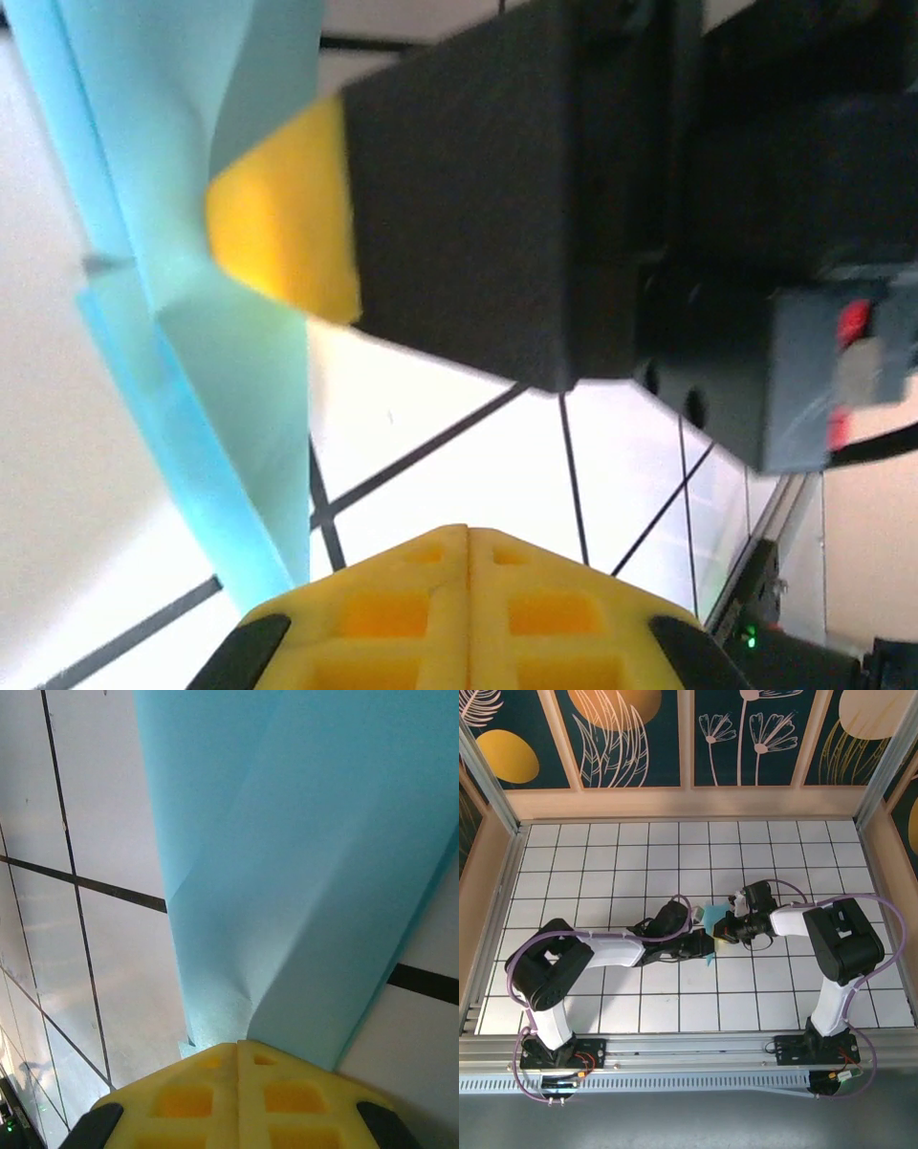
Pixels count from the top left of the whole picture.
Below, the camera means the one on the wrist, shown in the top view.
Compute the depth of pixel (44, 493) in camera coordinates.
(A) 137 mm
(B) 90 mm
B
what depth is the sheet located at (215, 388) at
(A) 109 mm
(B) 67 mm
A
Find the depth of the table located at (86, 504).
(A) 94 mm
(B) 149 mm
A
